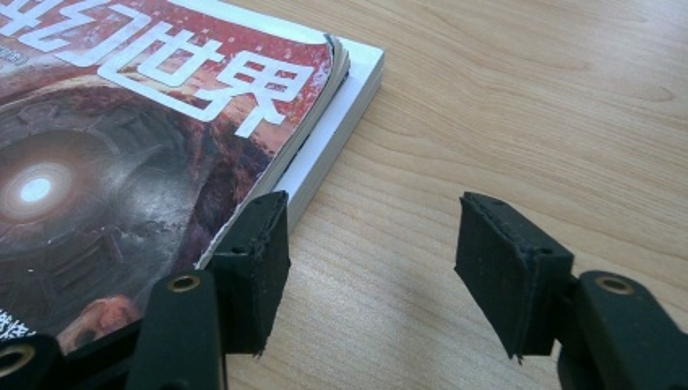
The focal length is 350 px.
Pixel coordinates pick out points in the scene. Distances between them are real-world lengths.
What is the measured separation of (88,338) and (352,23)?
0.191 m

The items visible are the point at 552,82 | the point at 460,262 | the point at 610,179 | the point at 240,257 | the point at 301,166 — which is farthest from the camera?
the point at 552,82

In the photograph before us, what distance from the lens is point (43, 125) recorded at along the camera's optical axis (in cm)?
12.9

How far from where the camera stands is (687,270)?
13.7 cm

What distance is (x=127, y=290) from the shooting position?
0.101m

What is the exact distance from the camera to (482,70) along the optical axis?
0.619 ft

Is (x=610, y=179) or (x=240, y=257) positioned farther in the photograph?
(x=610, y=179)

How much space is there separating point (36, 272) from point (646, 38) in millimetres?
309

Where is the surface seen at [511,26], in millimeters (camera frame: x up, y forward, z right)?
(99, 207, 100)

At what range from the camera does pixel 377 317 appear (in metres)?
0.127

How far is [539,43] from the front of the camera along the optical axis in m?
0.201

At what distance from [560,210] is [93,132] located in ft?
0.615

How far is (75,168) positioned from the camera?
0.120 m

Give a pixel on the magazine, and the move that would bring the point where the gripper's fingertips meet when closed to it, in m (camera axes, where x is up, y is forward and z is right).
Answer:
[146, 122], offset (0.033, 0.019, -0.082)

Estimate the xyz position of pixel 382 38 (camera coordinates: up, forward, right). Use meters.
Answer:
(0.088, 0.199, 0.022)

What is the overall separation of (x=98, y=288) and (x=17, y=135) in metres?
0.071

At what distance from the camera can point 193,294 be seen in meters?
0.062

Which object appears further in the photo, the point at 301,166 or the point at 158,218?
the point at 301,166
